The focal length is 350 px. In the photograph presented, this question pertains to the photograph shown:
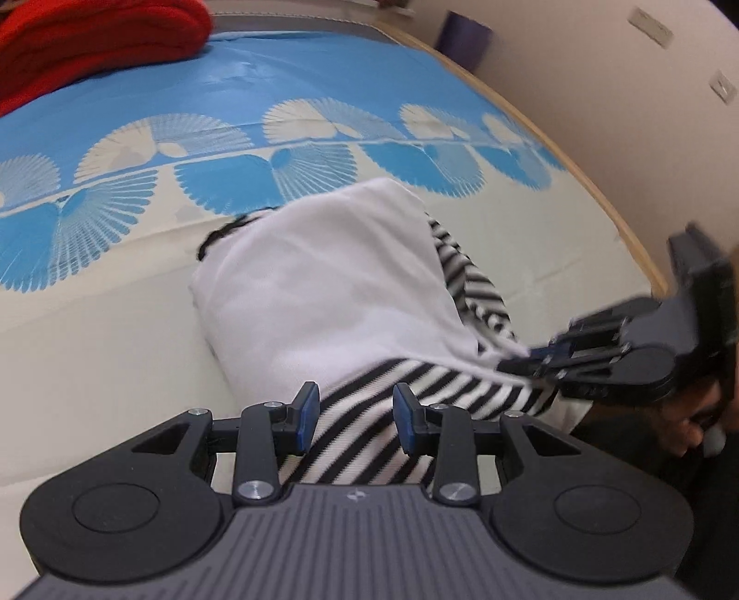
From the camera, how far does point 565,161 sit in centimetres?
85.6

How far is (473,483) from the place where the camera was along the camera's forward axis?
6.3 centimetres

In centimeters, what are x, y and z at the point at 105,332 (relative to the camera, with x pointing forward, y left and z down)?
(25.8, 23.6, 1.9)

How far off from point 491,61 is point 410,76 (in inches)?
30.88

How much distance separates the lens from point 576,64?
0.93m

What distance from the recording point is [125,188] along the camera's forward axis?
1.144 feet

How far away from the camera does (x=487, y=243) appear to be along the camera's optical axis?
1.663ft

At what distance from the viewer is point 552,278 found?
1.716ft

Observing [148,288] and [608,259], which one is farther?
[608,259]

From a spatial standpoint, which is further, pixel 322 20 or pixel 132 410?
pixel 322 20

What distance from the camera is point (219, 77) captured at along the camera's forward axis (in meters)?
0.57

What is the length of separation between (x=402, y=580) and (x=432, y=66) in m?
1.35

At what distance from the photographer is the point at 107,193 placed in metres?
0.34

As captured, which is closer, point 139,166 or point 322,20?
point 139,166

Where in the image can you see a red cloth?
[93,41]

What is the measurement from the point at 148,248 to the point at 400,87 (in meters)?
0.77

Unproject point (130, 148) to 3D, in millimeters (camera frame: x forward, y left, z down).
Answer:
(387, 341, -241)

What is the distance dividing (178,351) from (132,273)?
105 mm

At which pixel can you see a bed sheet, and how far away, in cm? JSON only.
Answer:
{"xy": [115, 286], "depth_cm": 28.4}
